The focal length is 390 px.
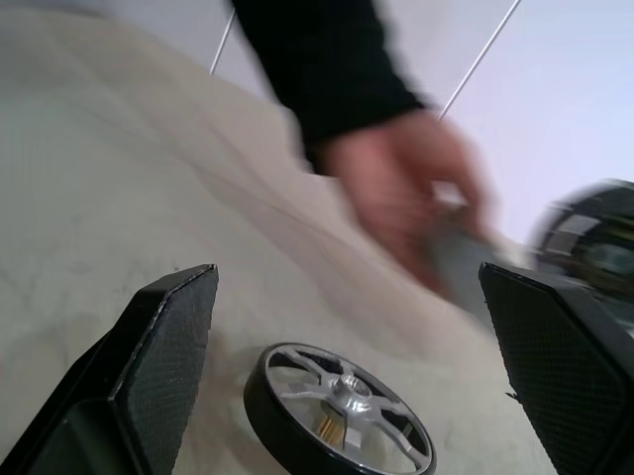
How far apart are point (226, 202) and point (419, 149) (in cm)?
18.1

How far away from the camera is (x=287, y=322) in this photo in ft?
0.82

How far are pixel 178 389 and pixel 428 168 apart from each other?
0.19 m

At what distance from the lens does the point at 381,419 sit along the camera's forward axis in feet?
0.58

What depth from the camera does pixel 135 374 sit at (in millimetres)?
61

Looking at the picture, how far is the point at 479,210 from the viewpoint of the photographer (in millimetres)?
220

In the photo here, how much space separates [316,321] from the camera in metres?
0.27

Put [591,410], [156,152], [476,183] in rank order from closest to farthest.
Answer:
[591,410] → [476,183] → [156,152]

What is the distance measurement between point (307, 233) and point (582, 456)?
1.001ft

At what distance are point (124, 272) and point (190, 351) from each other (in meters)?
0.15

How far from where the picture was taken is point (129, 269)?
218mm

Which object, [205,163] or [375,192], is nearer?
[375,192]

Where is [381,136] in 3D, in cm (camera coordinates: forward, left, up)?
(23.0, -3.8, 6.1)

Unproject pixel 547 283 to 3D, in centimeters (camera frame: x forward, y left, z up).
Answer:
(7.7, -4.6, -0.9)

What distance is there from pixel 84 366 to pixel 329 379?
5.29 inches

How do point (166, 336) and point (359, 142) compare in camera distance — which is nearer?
point (166, 336)

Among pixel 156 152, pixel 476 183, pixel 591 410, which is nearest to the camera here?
pixel 591 410

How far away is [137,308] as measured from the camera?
7.3 cm

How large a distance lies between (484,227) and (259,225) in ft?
0.61

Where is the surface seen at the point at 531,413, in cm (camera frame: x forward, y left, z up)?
(8.2, -4.6, -3.7)

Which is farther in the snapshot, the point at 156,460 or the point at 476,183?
the point at 476,183

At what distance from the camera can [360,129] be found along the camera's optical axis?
0.23 meters

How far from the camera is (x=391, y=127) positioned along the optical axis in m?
0.23
